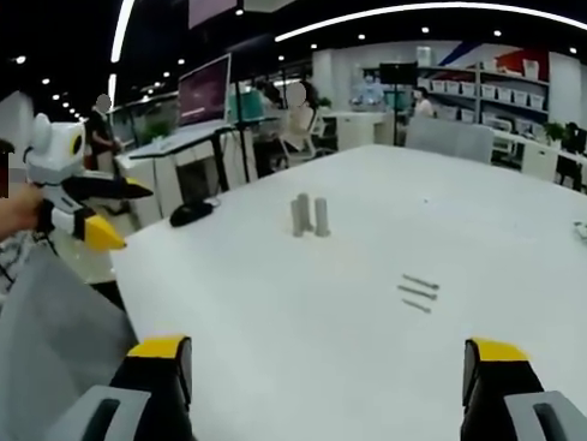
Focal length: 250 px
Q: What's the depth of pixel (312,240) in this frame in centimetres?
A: 42.5 centimeters.
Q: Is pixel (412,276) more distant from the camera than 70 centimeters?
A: No.
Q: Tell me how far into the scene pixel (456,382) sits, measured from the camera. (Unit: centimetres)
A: 16.2 centimeters.
